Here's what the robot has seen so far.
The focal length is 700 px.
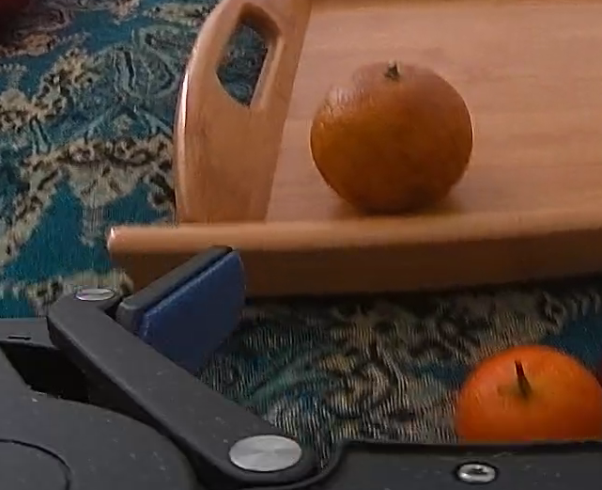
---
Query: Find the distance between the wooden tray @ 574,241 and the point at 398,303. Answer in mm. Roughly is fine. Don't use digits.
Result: Fifty-six millimetres
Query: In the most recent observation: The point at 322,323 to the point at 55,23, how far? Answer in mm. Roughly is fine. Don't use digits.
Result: Three hundred twenty-one millimetres
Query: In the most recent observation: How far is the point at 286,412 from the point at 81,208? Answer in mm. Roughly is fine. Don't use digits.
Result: One hundred twenty-six millimetres
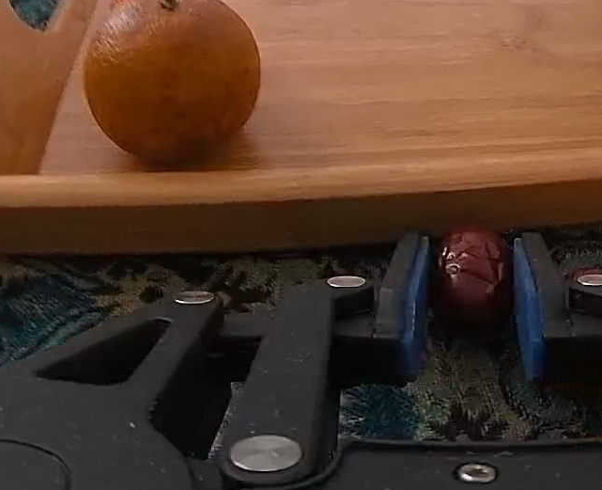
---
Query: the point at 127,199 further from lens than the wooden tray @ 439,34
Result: No
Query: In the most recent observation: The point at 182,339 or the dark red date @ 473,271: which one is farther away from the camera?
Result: The dark red date @ 473,271
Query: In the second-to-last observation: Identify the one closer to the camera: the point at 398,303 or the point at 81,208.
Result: The point at 398,303
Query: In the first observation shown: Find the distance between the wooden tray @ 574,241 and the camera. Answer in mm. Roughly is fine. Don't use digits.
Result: One hundred ninety millimetres
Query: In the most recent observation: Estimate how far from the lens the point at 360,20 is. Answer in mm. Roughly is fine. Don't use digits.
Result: Two hundred fifty-eight millimetres
